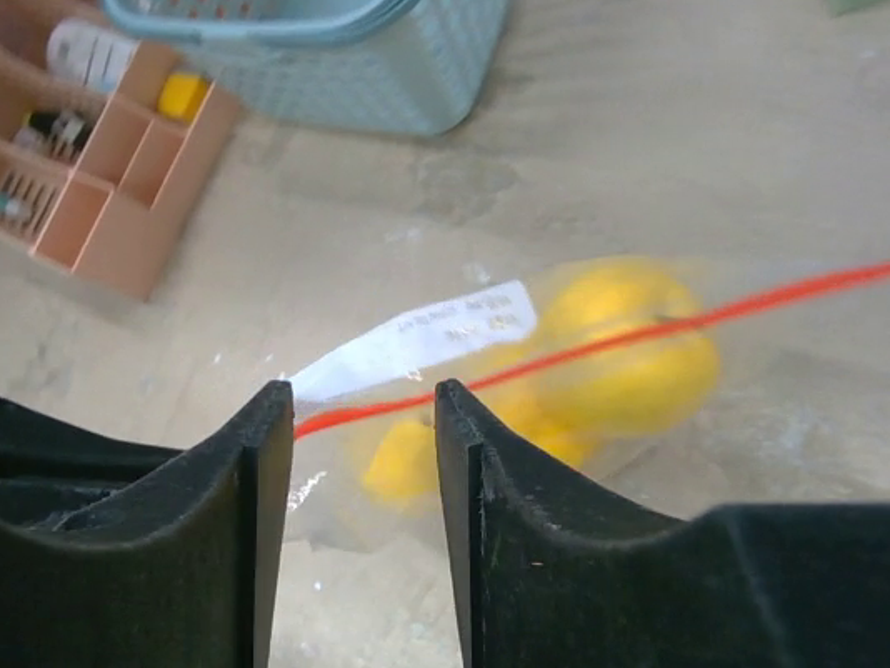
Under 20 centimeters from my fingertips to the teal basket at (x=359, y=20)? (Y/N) N
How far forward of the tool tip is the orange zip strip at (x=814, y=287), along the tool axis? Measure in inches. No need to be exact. 7
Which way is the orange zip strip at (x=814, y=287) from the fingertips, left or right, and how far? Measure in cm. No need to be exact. right 27
